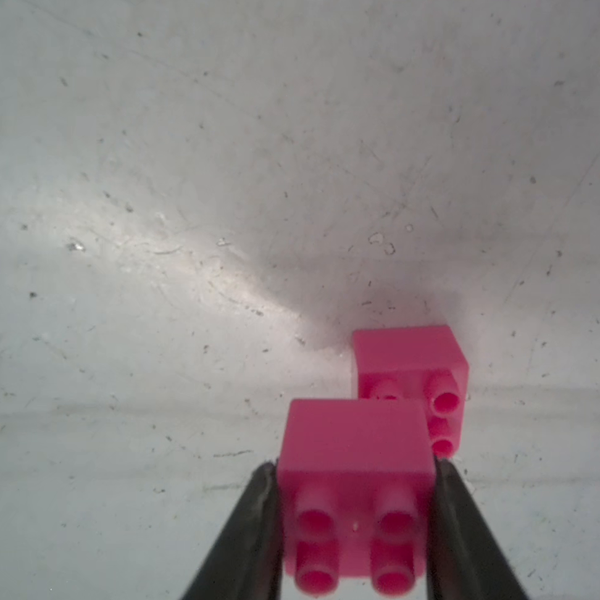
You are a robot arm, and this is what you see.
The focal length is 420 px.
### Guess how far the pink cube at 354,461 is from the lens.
8.1cm.

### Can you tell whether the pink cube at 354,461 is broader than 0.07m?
No.

